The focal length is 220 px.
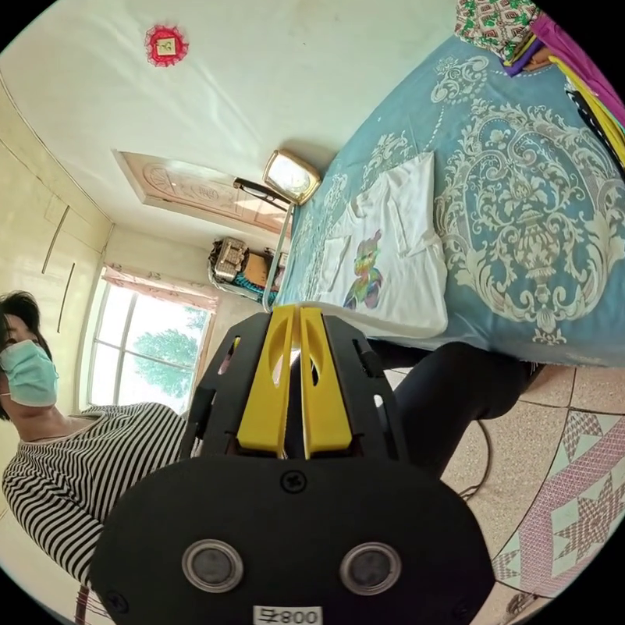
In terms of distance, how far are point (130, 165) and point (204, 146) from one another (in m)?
1.329

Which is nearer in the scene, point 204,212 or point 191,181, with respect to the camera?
point 191,181

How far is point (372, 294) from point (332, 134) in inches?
48.09

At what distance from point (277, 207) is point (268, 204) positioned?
211mm

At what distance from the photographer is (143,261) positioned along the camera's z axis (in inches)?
133.30

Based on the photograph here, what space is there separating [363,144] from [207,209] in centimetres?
253.5

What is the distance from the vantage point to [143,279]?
131.97 inches

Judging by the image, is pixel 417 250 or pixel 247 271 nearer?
pixel 417 250

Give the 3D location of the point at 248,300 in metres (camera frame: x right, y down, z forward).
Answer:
(-1.233, -0.229, 4.077)

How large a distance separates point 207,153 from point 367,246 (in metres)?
1.739

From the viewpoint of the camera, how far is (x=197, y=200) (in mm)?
2460

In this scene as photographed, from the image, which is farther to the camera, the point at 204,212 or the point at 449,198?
the point at 204,212

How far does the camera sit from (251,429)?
0.059m

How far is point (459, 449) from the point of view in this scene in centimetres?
72.3

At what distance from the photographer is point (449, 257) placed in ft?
1.334

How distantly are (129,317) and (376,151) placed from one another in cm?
487.5

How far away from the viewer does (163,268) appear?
3.553m

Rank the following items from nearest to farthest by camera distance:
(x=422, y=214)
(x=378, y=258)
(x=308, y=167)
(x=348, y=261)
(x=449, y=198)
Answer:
(x=449, y=198) → (x=422, y=214) → (x=378, y=258) → (x=348, y=261) → (x=308, y=167)

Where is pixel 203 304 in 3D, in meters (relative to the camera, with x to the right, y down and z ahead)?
(-2.058, -0.150, 3.787)

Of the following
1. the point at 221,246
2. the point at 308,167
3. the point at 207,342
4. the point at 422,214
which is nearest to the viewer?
the point at 422,214

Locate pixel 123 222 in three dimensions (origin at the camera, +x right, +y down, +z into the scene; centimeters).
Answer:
(-365.3, -177.4, 303.5)

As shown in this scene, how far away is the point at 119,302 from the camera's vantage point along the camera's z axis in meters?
3.376

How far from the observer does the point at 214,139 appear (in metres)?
1.287
